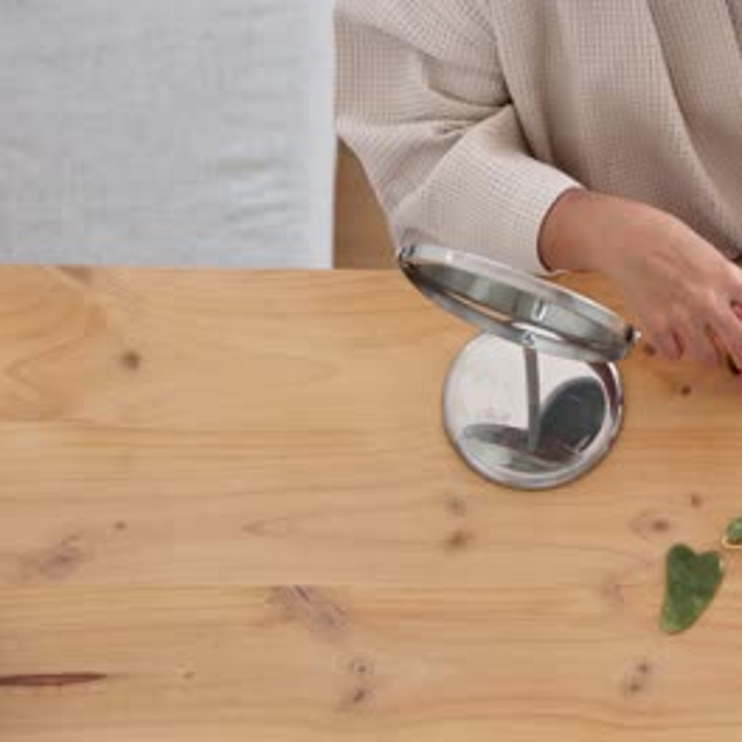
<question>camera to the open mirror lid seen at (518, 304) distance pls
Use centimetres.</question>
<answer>Depth: 134.0 centimetres.</answer>
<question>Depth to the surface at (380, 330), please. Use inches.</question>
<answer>It's 59.8 inches away.</answer>
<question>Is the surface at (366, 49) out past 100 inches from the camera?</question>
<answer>no</answer>
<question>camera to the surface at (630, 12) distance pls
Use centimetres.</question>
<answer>About 151.4 centimetres.</answer>
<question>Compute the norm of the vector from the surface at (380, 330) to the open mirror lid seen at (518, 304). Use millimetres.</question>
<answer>Approximately 210 millimetres.</answer>
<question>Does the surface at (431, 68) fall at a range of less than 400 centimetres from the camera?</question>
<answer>yes</answer>
